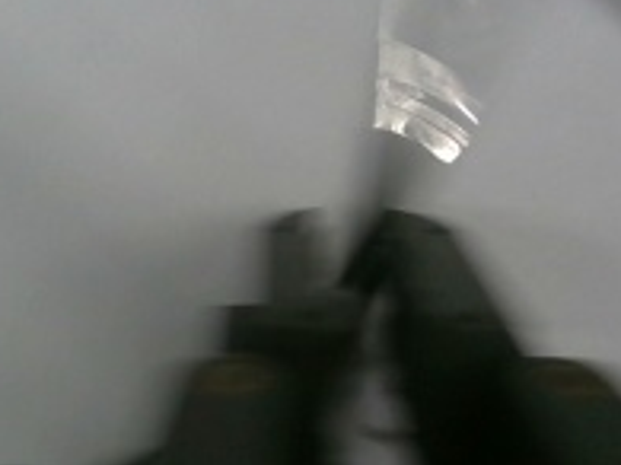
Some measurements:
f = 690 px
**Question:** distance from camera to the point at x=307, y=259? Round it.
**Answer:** Maybe 3 in.

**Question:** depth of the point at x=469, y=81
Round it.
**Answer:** Roughly 4 in.

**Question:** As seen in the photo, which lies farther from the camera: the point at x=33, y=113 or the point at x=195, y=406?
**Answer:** Looks like the point at x=33, y=113.

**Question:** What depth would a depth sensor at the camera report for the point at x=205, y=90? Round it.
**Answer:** Around 4 in.

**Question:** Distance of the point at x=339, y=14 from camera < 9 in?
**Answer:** yes

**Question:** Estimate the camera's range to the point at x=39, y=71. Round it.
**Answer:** It's 4 in away.

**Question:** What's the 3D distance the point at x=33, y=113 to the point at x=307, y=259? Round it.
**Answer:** Somewhere around 2 in.

